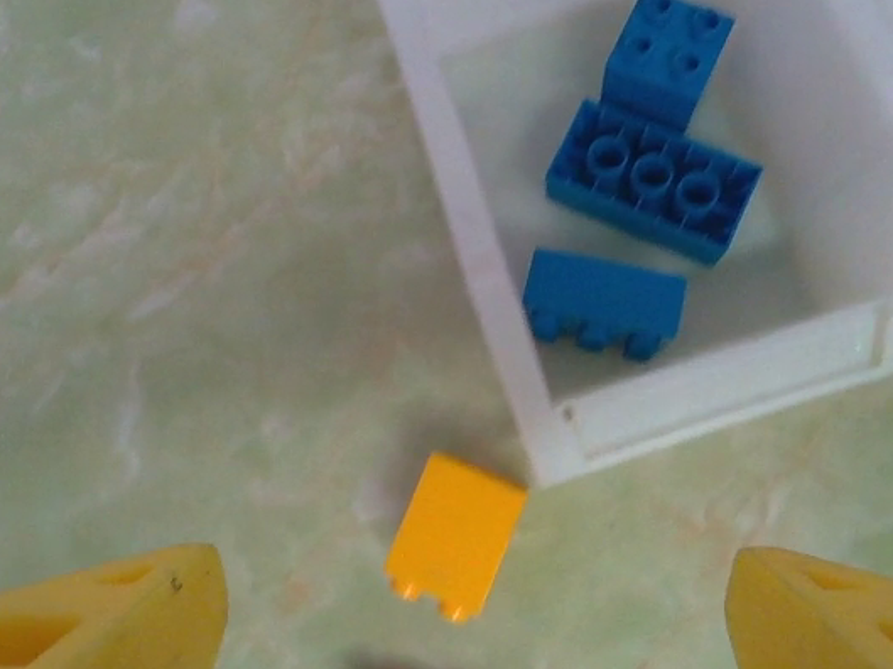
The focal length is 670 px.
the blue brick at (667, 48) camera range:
8in
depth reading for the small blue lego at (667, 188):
9in
